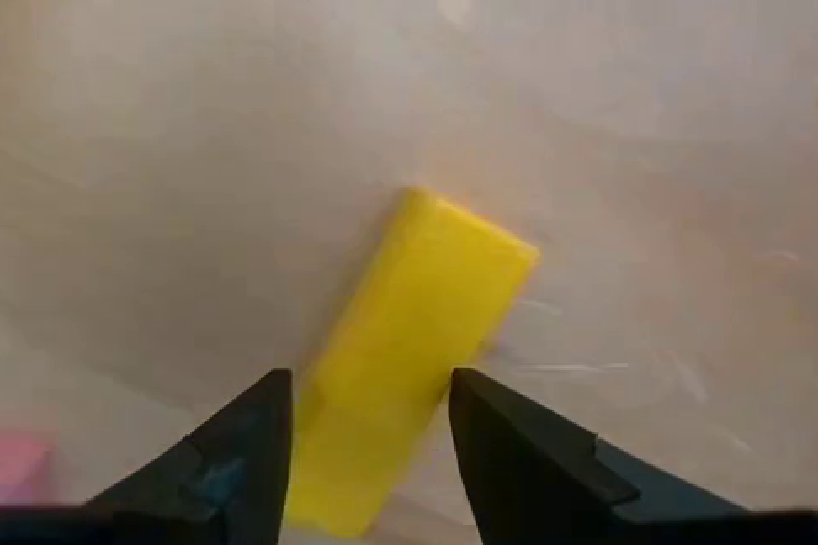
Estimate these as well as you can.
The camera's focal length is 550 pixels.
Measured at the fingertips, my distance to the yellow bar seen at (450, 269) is 3 centimeters.
